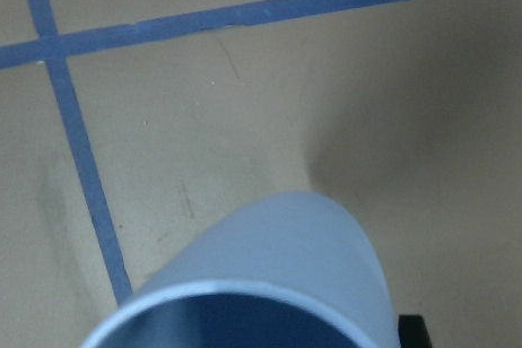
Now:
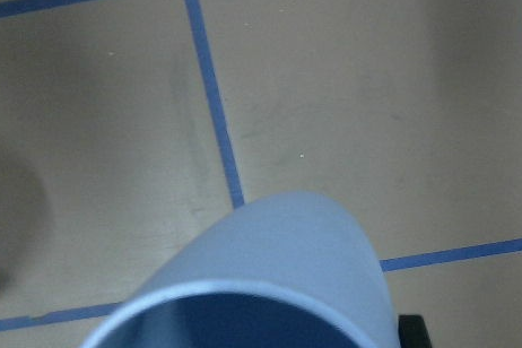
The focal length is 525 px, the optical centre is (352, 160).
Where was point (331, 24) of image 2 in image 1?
[273, 123]
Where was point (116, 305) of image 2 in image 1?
out of view
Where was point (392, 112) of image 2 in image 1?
hidden
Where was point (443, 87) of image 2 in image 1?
[440, 215]
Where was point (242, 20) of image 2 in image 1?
[139, 117]
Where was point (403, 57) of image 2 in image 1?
[382, 172]
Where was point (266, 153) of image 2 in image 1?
hidden
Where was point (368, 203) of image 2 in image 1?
out of view
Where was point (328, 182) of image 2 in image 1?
hidden
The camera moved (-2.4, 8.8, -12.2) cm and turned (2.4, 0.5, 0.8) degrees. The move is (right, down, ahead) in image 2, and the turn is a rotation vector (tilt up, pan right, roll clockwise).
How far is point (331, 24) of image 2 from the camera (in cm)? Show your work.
In image 1: (273, 123)
Lens distortion: small
Without the rotation = (273, 123) rotated by (-2.4, -0.5, -0.8) degrees = (268, 146)
Shift in y = 146 - 24 = 122 px
Pixels from centre = 146 - 160 = -14 px
Depth = (focal length * move down - pixels from centre * move ahead) / shift = (525 * 8.8 - (-14) * (-12.2)) / 122 = (4620 - 170.8) / 122 = 4449.2 / 122 = 36.5 cm
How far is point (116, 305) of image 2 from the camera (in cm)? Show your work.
In image 1: out of view, so can't triangulate
Estimated depth ≈ 41.0 cm
